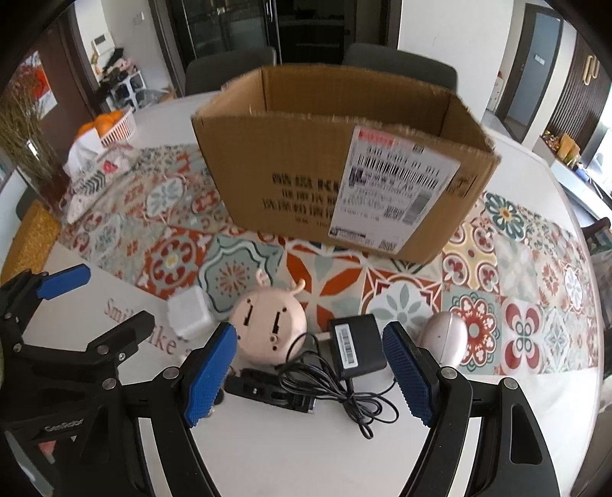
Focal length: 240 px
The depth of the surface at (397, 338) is 9.6cm.
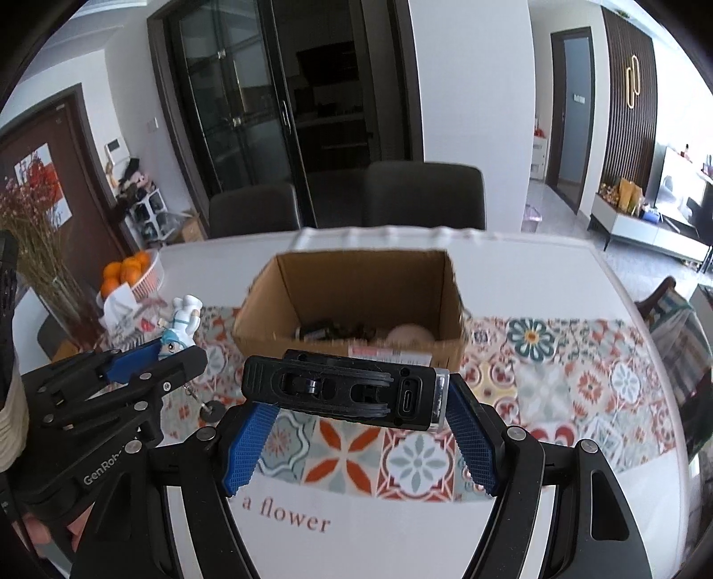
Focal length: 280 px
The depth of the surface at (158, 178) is 148.5cm.
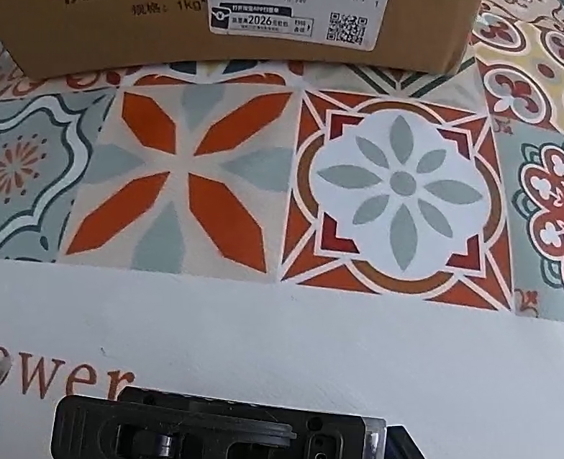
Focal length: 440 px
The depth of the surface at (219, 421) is 8.7cm.
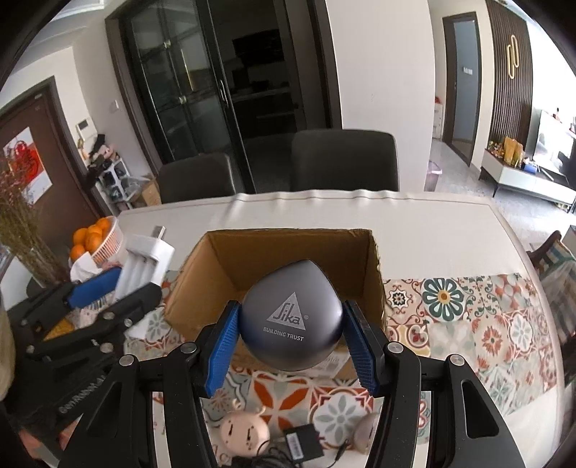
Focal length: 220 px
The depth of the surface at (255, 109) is 283.2cm.
